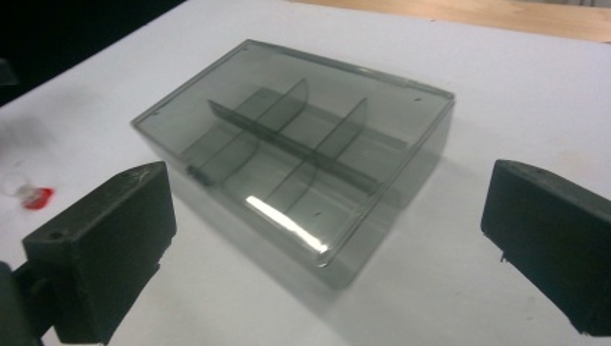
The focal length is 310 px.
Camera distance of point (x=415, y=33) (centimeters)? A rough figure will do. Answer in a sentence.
In this image, the depth of point (x=415, y=33) is roughly 31 centimeters.
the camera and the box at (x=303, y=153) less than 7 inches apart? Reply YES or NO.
NO
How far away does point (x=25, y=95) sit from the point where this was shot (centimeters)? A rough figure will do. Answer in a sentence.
Measured from the camera, point (x=25, y=95) is 41 centimeters away.
